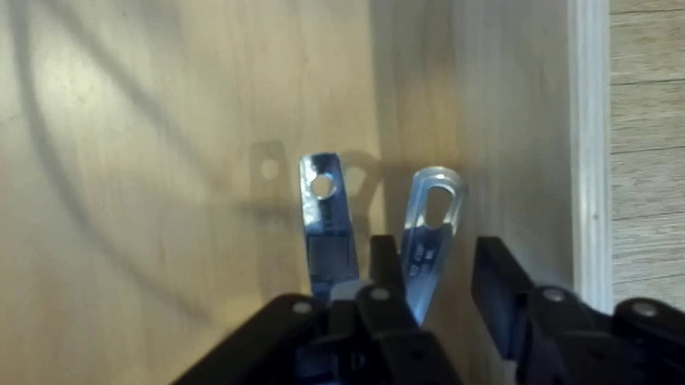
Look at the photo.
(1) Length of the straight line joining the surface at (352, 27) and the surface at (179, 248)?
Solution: 116mm
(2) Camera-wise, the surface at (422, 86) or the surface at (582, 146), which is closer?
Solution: The surface at (582, 146)
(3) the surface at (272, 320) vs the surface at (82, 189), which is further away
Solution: The surface at (82, 189)
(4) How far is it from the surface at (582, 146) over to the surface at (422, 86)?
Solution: 93mm
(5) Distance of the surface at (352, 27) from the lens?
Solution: 221mm
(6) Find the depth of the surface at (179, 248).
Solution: 219mm
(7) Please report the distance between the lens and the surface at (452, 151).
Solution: 231mm
